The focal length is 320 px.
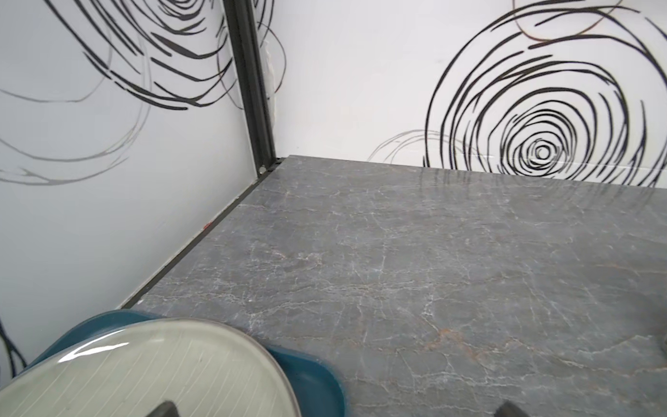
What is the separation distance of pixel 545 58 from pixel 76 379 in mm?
559

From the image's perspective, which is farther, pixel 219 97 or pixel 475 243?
pixel 219 97

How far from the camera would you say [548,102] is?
0.439 m

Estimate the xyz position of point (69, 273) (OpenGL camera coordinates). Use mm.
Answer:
(-239, -56, -294)

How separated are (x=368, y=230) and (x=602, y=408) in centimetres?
22.7

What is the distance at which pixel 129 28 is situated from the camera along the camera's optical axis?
0.341 meters

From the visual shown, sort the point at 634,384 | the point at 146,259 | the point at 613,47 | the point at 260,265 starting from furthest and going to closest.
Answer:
the point at 613,47, the point at 146,259, the point at 260,265, the point at 634,384

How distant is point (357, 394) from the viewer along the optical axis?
20.4 cm

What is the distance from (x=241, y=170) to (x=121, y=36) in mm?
230

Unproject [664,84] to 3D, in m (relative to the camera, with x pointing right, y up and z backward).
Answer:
(0.400, 0.139, -0.393)

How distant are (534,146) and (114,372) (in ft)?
1.741

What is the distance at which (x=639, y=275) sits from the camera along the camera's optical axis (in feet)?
0.906

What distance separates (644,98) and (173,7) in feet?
1.897

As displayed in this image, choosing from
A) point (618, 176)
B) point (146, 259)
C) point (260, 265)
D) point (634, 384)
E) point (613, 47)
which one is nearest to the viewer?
point (634, 384)

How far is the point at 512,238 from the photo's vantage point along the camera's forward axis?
328 millimetres

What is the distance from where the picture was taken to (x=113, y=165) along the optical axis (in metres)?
0.331

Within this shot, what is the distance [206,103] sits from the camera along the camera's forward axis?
0.451 metres

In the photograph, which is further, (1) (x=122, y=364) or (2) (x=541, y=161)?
(2) (x=541, y=161)

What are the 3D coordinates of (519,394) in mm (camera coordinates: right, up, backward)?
(119, -111, -198)

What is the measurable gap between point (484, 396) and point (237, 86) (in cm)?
48.8

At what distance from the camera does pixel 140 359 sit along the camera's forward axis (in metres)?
0.205

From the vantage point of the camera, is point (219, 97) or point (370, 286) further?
point (219, 97)

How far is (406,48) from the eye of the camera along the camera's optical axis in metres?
0.468
